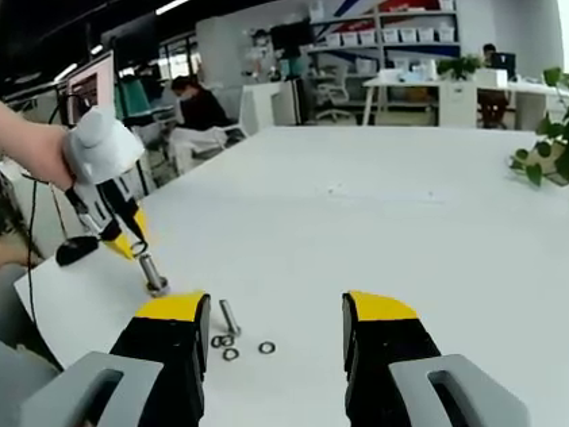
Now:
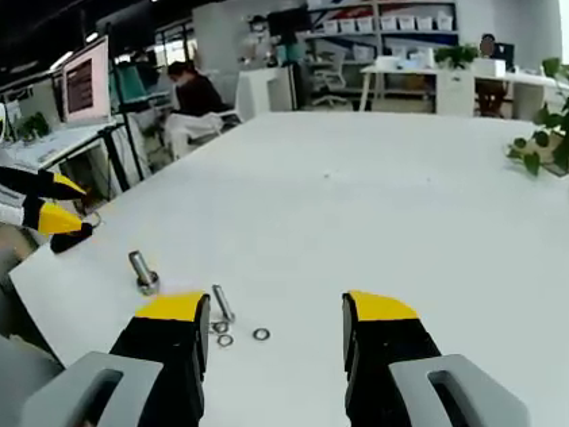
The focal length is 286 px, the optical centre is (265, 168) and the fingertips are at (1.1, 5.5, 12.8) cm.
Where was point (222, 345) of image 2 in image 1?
[227, 358]
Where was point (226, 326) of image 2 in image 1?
[232, 339]
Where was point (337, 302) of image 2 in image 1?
[337, 305]
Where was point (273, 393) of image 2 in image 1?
[278, 404]
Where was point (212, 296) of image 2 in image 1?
[216, 304]
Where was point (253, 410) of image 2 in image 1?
[257, 420]
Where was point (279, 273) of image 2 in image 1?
[283, 287]
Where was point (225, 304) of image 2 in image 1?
[230, 318]
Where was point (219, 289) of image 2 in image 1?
[226, 303]
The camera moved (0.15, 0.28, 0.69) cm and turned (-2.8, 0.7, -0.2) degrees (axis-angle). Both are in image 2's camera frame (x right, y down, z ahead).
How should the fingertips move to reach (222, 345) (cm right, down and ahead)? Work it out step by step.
In image 1: (227, 358)
Lens distortion: too large to triangulate
Estimated depth ~ 27.4 cm
Right of the camera ~ -4.9 cm
Down from the camera ~ 19.8 cm
From the fingertips = (right, down, depth) - fingertips = (-4.9, 19.8, 27.4) - (1.1, 5.5, 12.8) = (-6.0, 14.3, 14.6) cm
If I closed now, would that point be between the fingertips? no
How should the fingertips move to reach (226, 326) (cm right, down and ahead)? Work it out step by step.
In image 1: (232, 339)
Lens distortion: too large to triangulate
Estimated depth ~ 29.8 cm
Right of the camera ~ -4.7 cm
Down from the camera ~ 18.6 cm
From the fingertips = (right, down, depth) - fingertips = (-4.7, 18.6, 29.8) - (1.1, 5.5, 12.8) = (-5.8, 13.1, 17.0) cm
If I closed now, would that point be between the fingertips? no
